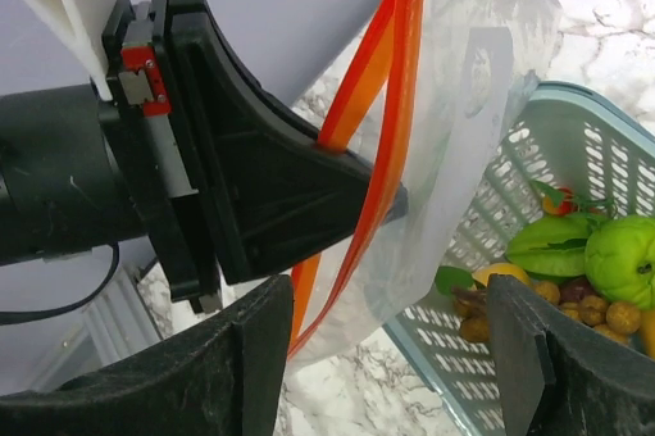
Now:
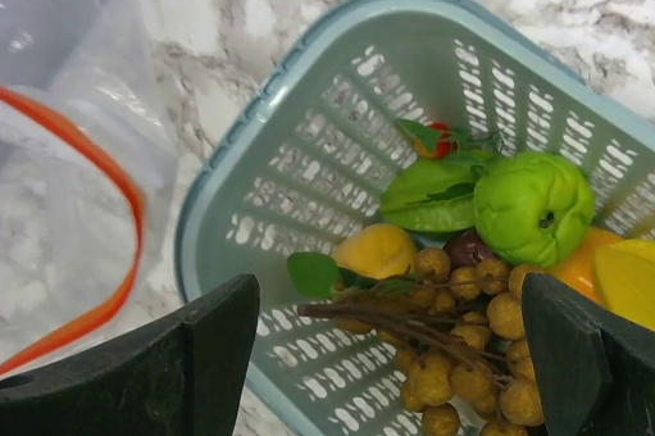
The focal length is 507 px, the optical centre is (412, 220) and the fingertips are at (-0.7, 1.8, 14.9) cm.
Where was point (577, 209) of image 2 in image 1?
out of view
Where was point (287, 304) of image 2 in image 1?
[427, 306]
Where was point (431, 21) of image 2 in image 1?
[568, 107]
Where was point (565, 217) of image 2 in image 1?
out of view
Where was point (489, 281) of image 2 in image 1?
[590, 312]
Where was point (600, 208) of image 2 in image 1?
out of view
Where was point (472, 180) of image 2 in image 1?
[586, 235]
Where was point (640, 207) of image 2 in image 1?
out of view
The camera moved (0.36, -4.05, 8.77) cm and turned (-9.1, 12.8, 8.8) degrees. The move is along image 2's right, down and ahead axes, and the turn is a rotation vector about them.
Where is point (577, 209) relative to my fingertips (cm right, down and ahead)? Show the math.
Match in image 1: out of view, so can't triangulate
Depth by eye ≈ 27.1 cm
Right of the camera = (x - centre x) * depth / focal length = (577 - 412) * 27.1 / 507 = 8.8 cm
Down from the camera = (y - centre y) * depth / focal length = (209 - 220) * 27.1 / 507 = -0.6 cm
Offset = (right, down, depth) - fingertips = (8.8, -0.6, 27.1) - (-0.7, 1.8, 14.9) = (9.5, -2.4, 12.2) cm
Would the fingertips close on that exact spot? no
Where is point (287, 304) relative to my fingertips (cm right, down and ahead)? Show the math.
Match in image 1: (427, 306)
Lens distortion: small
Corrected for the turn = (427, 306) rotated by (9.1, -12.8, -8.8) degrees = (320, 231)
Shift in y = 231 - 304 = -73 px
Pixels from centre = 231 - 220 = 11 px
Depth = (focal length * move down - pixels from centre * move ahead) / shift = (507 * (-4.05) - 11 * 8.77) / (-73) = (-2053.35 - 96.47) / (-73) = -2149.82 / (-73) = 29.4 cm
Right of the camera = (x - centre x) * depth / focal length = (287 - 412) * 29.4 / 507 = -7.2 cm
Down from the camera = (y - centre y) * depth / focal length = (304 - 220) * 29.4 / 507 = 4.9 cm
Offset = (right, down, depth) - fingertips = (-7.2, 4.9, 29.4) - (-0.7, 1.8, 14.9) = (-6.5, 3.1, 14.5) cm
Would the fingertips close on that exact spot? no
